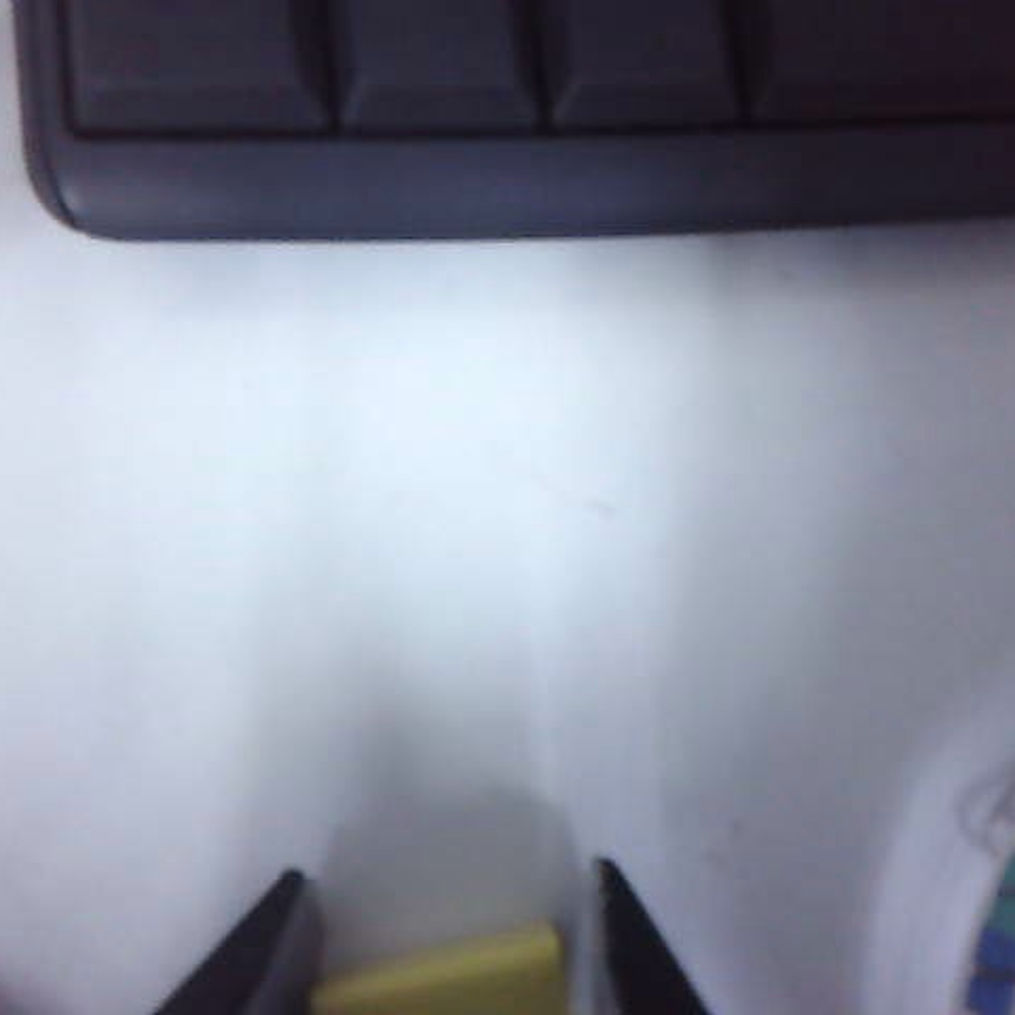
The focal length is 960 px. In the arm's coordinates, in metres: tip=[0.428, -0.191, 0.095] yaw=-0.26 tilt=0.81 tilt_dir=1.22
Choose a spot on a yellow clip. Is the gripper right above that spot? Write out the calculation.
Yellow clip: at (440, 975)
Going straight down, the gripper lands at: (452, 882)
Error right in the image: about -0.001 m
Error up in the image: about -0.009 m
Image right, in the arm's axes = (cos(yaw), sin(yaw)) = (cos(-0.26), sin(-0.26)) = (0.966, -0.257)
Image up, in the arm's axes = (-sin(yaw), cos(yaw)) = (0.257, 0.966)
Move = error right * image right + error up * image up = -0.001 * (0.966, -0.257) + (-0.009) * (0.257, 0.966) = (-0.003, -0.008) m
Target = tip + move = (0.428, -0.191) + (-0.003, -0.008) = (0.425, -0.199) m
Distance to move = sqrt((-0.003)^2 + (-0.008)^2) = 0.009 m
Lined up (within 0.02 m)? 0.009 < 0.02, so yes
